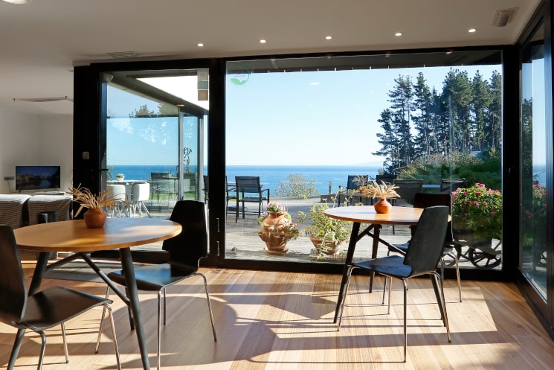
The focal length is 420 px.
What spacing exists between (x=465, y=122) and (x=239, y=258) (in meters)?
2.77

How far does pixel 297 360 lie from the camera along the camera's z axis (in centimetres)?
250

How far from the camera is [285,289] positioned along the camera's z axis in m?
3.86

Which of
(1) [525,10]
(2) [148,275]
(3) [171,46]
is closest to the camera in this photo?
(2) [148,275]

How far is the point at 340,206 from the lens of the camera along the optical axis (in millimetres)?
4427

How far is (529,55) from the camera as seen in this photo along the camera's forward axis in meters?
3.57

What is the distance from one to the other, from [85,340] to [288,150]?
105 inches

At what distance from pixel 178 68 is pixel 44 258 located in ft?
9.53

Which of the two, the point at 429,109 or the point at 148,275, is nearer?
the point at 148,275

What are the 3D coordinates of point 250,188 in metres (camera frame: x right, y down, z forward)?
(-0.29, 0.04, 4.65)

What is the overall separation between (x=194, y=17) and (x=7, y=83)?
4361 mm

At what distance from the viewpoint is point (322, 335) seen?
9.38 feet

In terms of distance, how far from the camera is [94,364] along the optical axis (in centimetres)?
240

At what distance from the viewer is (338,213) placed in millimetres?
3188

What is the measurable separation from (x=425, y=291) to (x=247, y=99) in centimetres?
266

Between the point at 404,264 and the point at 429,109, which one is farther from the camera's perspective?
the point at 429,109

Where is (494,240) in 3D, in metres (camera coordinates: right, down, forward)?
(2.17, 0.54, 4.26)

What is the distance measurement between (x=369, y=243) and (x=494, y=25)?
237 centimetres

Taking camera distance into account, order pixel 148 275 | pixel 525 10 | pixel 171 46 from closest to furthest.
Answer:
pixel 148 275 → pixel 525 10 → pixel 171 46

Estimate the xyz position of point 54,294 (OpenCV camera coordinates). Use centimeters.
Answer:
(-117, 57, 218)

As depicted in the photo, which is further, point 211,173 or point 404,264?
point 211,173

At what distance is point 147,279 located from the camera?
2.44 m

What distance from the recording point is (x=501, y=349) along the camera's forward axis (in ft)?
8.79
